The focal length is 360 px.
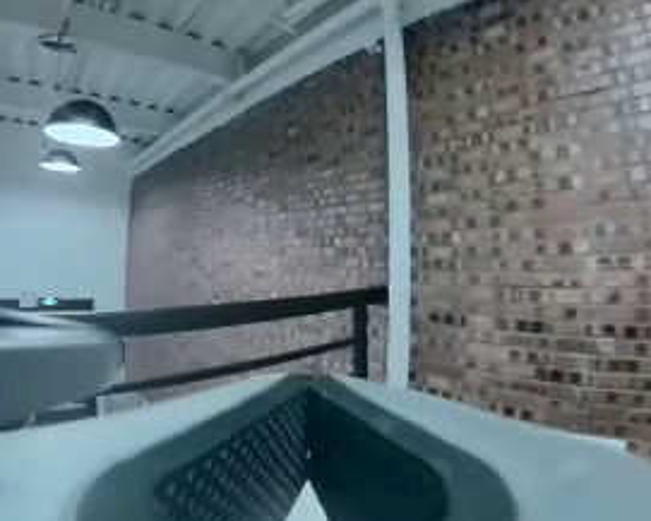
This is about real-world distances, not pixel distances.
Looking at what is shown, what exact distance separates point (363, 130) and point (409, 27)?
2.099ft

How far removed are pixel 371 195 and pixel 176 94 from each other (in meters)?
3.199

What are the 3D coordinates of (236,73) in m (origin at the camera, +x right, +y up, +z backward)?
(-0.814, 1.687, -2.958)

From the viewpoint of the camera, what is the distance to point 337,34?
208.1 cm

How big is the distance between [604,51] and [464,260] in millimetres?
1039

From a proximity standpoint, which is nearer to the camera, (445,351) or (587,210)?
(587,210)

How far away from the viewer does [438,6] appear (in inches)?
61.57

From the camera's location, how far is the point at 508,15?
131.9 cm

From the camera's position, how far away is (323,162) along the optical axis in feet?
7.253

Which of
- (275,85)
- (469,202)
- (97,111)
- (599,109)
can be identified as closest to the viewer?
(599,109)

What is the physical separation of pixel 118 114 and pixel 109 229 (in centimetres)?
208.4

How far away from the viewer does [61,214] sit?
473.9 cm

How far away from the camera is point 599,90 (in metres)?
1.102

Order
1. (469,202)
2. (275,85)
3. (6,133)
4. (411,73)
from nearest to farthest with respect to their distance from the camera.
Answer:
(469,202), (411,73), (275,85), (6,133)

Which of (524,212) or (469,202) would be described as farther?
(469,202)

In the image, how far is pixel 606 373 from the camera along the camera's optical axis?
3.794ft

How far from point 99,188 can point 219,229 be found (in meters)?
3.346

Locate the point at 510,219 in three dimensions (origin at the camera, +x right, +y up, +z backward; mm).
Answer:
(764, 150, -1413)

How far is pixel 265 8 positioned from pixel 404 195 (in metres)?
1.611

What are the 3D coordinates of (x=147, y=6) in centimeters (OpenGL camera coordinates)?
(-137.4, 190.2, -217.0)

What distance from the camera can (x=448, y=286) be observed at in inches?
64.20

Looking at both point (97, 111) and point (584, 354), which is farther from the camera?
point (97, 111)

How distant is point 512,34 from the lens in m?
1.318
